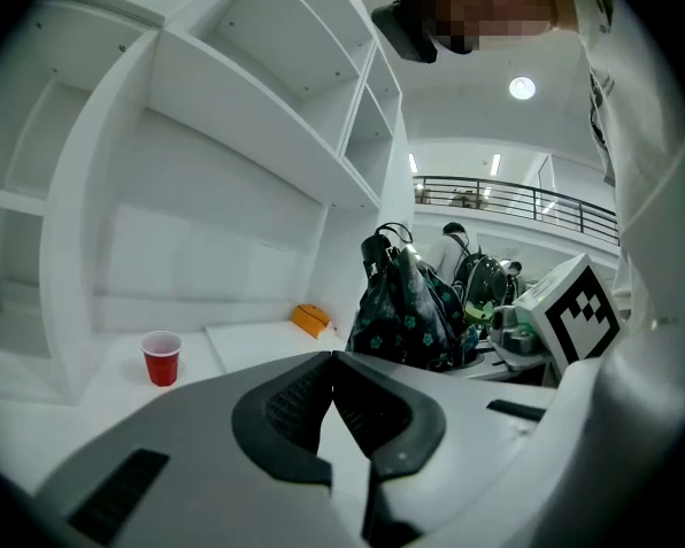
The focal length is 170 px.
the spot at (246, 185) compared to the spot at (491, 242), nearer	spot at (246, 185)
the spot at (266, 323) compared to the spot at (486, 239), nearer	spot at (266, 323)
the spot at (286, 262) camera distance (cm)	64
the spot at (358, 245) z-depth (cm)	66
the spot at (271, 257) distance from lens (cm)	58
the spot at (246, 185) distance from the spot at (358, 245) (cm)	43
